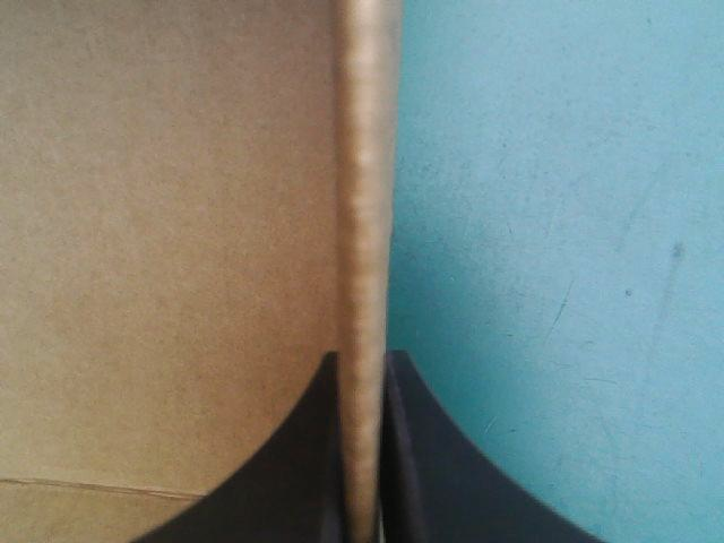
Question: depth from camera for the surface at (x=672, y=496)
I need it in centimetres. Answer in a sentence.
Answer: The surface at (x=672, y=496) is at a depth of 31.4 centimetres.

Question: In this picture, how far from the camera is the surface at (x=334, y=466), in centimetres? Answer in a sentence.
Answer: The camera is separated from the surface at (x=334, y=466) by 7.8 centimetres.

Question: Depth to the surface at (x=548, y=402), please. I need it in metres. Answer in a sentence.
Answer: In this image, the depth of the surface at (x=548, y=402) is roughly 0.335 metres.

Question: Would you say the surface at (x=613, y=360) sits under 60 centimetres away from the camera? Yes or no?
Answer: yes

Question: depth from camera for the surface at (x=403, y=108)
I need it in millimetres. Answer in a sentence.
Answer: The distance from the camera to the surface at (x=403, y=108) is 380 millimetres.

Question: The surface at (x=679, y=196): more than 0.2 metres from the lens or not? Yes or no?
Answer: yes

